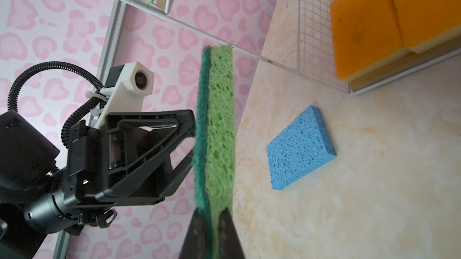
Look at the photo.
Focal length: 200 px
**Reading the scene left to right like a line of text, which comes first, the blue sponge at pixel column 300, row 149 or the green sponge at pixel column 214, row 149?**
the green sponge

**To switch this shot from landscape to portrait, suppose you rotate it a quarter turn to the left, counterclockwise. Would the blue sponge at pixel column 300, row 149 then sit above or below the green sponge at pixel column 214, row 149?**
above

